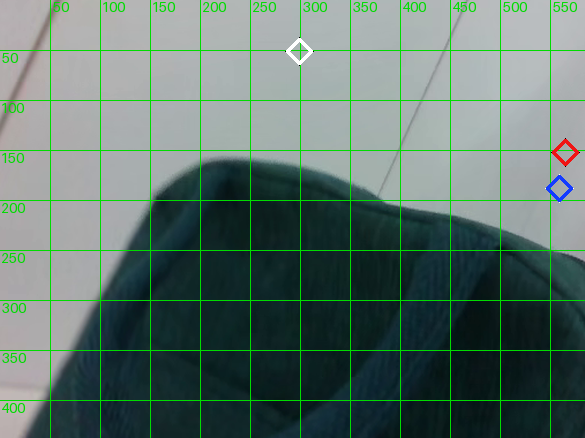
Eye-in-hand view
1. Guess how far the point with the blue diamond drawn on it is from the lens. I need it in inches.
40.0 inches.
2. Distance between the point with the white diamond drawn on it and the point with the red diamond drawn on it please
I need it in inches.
23.0 inches.
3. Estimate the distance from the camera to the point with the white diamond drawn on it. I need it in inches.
21.7 inches.
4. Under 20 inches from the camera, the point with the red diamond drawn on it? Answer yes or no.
No.
